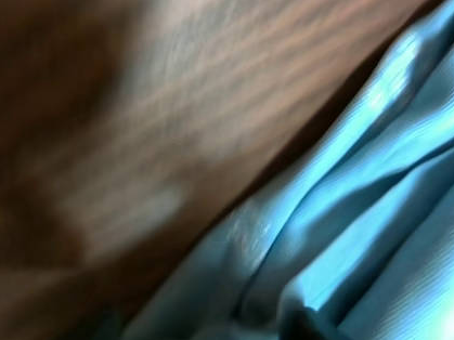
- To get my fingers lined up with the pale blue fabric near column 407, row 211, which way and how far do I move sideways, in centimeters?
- For the pale blue fabric near column 407, row 211: 5.7 centimeters to the right.
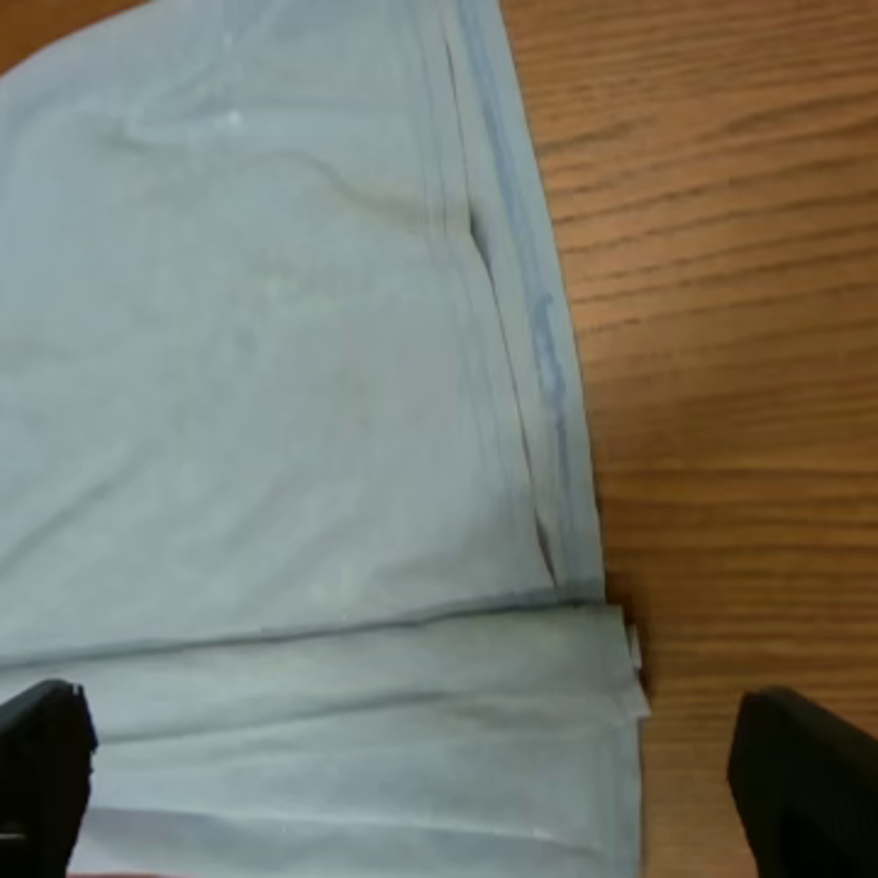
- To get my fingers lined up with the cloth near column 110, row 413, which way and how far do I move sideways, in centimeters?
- For the cloth near column 110, row 413: 12.6 centimeters to the left.
